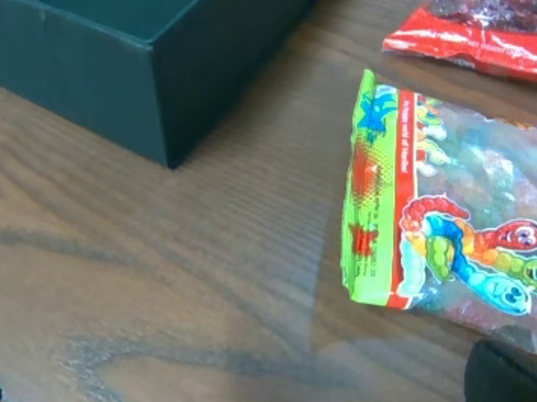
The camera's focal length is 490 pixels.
Should the TCP slide left or right to align with the Haribo bag @ (527,241)?
right

Is the gripper going to be short of the Haribo bag @ (527,241) even after moving 200 mm in the direction it points? Reply YES or NO.
NO

